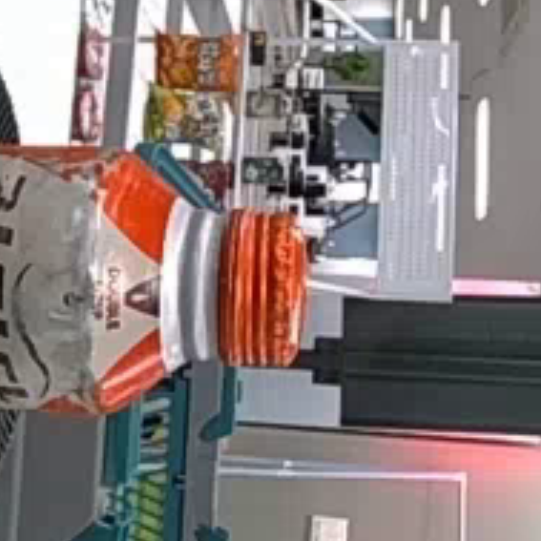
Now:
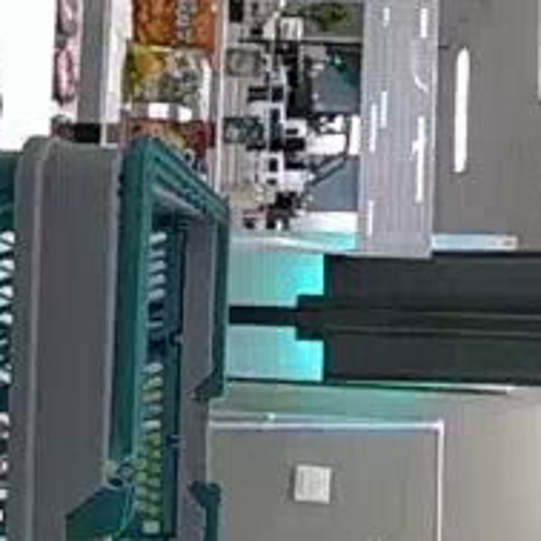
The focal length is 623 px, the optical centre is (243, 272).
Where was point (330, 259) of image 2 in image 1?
[349, 301]
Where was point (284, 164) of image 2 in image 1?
[305, 210]
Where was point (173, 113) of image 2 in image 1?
[194, 153]
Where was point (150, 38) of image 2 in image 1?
[172, 81]
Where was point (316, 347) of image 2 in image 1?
[334, 392]
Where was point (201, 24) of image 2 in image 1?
[223, 67]
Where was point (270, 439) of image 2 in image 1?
[284, 487]
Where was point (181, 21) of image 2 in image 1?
[204, 64]
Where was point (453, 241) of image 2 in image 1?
[475, 286]
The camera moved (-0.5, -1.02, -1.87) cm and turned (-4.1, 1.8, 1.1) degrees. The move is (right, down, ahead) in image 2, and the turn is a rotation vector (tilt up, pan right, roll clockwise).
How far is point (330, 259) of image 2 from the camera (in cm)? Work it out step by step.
Same point in image 1: (349, 301)
Lens distortion: small
Without the rotation = (349, 301) rotated by (4.1, -1.8, -1.1) degrees = (329, 255)
Parallax in y = 255 − 259 = -4 px, too small to triangulate
Estimated depth ≈ 162.7 cm
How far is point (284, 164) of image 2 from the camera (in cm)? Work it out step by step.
Same point in image 1: (305, 210)
Lens distortion: small
Without the rotation = (305, 210) rotated by (4.1, -1.8, -1.1) degrees = (284, 164)
Parallax in x = 284 − 284 = 0 px, too small to triangulate
Estimated depth ≈ 688.1 cm
